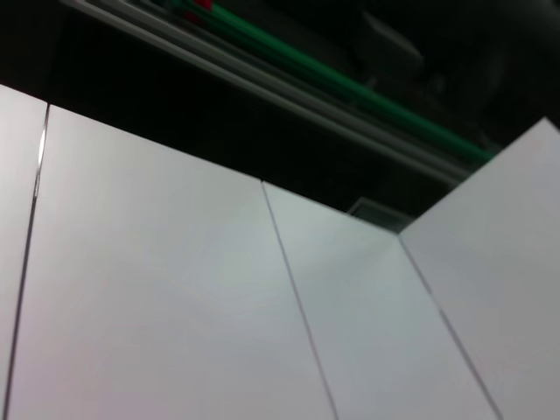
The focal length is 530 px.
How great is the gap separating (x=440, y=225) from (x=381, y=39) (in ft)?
4.670

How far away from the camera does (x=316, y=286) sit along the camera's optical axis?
90.9 cm

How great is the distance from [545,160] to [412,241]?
0.344 metres

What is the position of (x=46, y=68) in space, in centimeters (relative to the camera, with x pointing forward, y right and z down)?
(159.6, -67.4, -42.8)

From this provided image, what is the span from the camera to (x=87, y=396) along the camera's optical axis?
20.47 inches

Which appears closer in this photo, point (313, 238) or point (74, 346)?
point (74, 346)

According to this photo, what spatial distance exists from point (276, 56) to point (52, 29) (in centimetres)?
82.5

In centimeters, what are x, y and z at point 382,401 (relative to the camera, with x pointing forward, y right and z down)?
(80.0, 16.2, 28.1)

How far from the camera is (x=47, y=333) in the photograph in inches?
21.30

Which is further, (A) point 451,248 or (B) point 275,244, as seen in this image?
(A) point 451,248

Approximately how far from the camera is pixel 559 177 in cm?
111.8

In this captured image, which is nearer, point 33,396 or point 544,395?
point 33,396

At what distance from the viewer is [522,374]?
1.003m

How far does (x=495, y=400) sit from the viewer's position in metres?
1.012

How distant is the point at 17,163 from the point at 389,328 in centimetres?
66.5

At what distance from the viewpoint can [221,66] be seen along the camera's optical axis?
6.009ft

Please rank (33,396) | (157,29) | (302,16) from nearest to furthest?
(33,396), (157,29), (302,16)

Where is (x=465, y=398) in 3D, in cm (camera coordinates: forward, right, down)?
(95.8, 33.9, 33.1)

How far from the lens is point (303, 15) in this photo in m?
2.299

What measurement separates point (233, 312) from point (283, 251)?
0.218m

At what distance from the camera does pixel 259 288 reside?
80.4 centimetres

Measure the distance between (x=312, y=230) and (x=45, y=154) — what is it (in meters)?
0.515

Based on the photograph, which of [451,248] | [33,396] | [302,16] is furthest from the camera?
[302,16]
